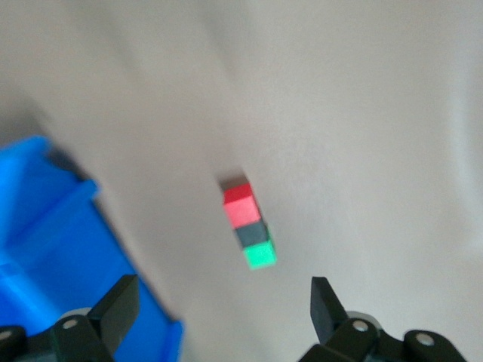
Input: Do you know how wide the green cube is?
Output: It's about 36 mm across.
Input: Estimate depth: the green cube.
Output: Around 359 mm.
